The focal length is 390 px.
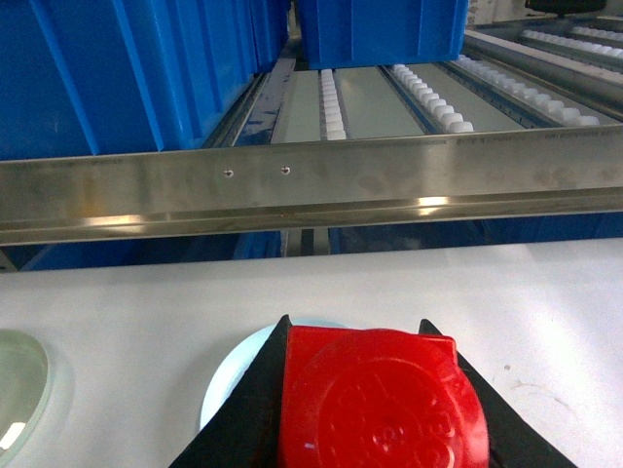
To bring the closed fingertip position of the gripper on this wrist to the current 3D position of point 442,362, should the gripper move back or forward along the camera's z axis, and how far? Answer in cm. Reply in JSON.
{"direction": "back", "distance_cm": 3.4}

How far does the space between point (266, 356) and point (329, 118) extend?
472 millimetres

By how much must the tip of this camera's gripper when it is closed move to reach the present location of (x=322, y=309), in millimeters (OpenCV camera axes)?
(-6, 55, 343)

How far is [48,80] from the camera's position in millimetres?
326

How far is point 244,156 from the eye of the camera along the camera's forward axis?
36.9 cm

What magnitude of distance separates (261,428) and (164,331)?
410mm

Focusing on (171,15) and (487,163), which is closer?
(171,15)

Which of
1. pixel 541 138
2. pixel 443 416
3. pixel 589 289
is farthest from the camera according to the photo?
pixel 589 289

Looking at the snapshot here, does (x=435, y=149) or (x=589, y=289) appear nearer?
(x=435, y=149)

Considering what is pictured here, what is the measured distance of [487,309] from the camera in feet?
1.424

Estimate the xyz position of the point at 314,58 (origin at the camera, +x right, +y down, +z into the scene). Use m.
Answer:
(-0.011, -0.375, 0.793)

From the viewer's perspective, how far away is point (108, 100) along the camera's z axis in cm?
33.9

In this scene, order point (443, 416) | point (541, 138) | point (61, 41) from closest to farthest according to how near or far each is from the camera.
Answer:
point (443, 416)
point (61, 41)
point (541, 138)

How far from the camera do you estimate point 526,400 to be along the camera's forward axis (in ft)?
1.174

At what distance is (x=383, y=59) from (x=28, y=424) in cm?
79.4

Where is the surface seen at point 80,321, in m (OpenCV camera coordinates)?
(-0.277, 0.093, 0.446)

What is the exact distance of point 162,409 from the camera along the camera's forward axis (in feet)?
1.199

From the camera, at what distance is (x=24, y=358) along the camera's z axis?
1.330 ft

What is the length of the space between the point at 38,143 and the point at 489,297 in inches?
19.34

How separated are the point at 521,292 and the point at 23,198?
21.30 inches

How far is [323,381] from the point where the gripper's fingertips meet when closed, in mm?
38

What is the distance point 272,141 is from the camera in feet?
1.226

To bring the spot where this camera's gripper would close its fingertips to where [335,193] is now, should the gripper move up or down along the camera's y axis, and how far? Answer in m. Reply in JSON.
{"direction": "up", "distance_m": 0.071}

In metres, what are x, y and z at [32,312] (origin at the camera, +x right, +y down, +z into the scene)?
(-0.341, 0.084, 0.456)

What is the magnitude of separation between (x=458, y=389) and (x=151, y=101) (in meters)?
0.362

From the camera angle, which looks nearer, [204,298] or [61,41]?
[61,41]

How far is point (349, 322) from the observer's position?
430mm
